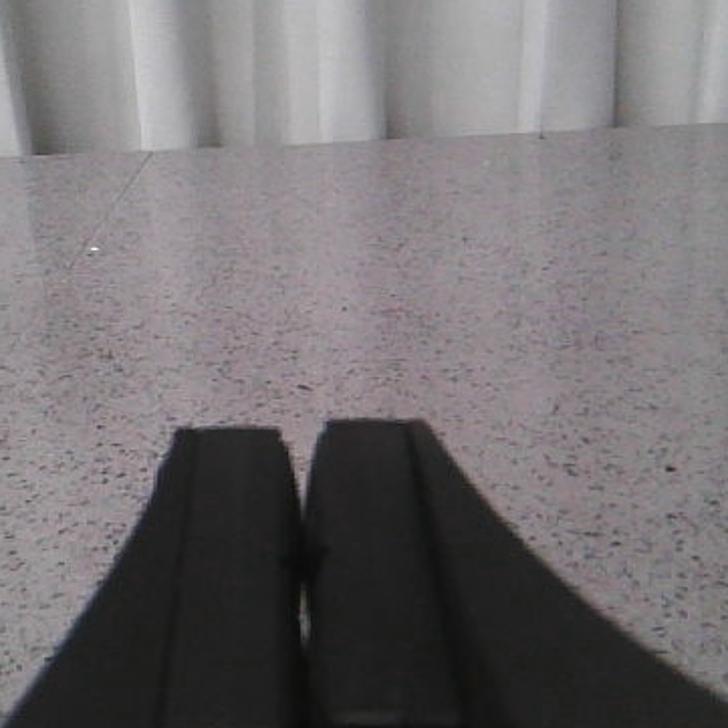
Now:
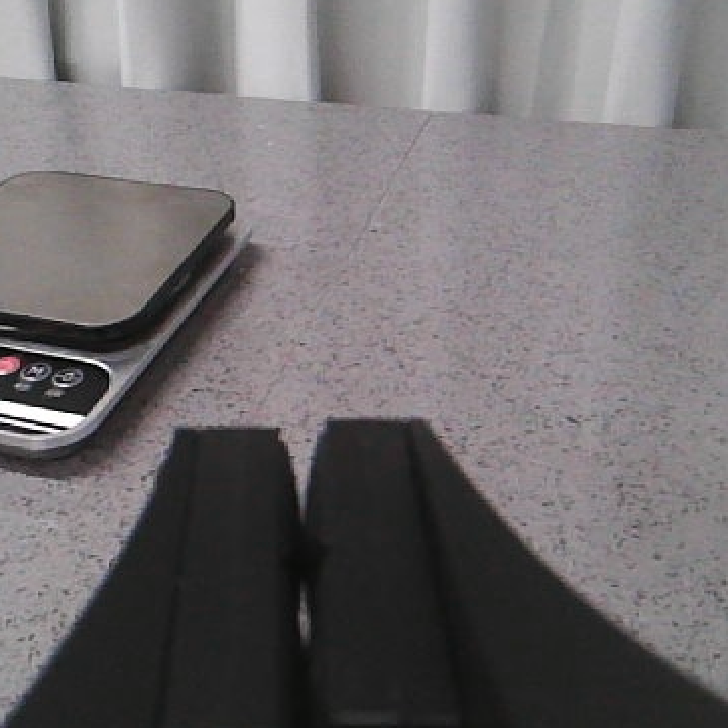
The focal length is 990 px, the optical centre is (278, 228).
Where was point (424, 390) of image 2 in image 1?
[144, 387]
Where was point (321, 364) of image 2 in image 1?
[26, 382]
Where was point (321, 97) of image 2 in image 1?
[34, 151]
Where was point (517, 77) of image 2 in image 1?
[232, 109]
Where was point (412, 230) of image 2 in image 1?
[131, 250]
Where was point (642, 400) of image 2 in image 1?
[374, 359]
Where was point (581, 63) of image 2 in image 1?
[291, 87]
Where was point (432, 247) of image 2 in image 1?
[153, 260]
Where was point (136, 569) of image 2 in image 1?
on the gripper
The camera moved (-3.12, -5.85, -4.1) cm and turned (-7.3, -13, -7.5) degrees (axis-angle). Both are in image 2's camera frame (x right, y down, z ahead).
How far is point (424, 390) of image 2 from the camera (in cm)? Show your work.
Same point in image 1: (144, 387)
Lens distortion: small
Without the rotation = (144, 387) rotated by (7.3, 13, 7.5) degrees = (359, 255)
Parallax in y = 255 - 390 = -135 px
Pixels from centre = 255 - 228 = 27 px
Depth = (focal length × move down - pixels from centre × move ahead) / parallax = (990 × (-5.85) - 27 × (-4.1)) / (-135) = (-5791.5 - (-110.7)) / (-135) = -5680.8 / (-135) = 42.1 cm
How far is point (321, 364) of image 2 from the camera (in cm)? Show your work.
Same point in image 1: (26, 382)
Lens distortion: small
Without the rotation = (26, 382) rotated by (7.3, 13, 7.5) degrees = (248, 233)
Parallax in y = 233 - 364 = -131 px
Pixels from centre = 233 - 228 = 5 px
Depth = (focal length × move down - pixels from centre × move ahead) / parallax = (990 × (-5.85) - 5 × (-4.1)) / (-131) = (-5791.5 - (-20.5)) / (-131) = -5771 / (-131) = 44.1 cm
